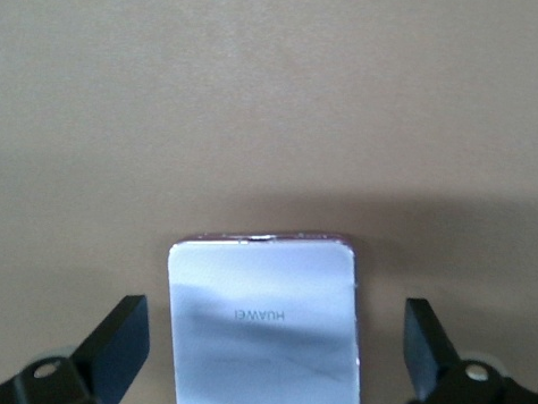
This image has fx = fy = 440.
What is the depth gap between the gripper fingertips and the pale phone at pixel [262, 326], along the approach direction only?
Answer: 0.8 centimetres
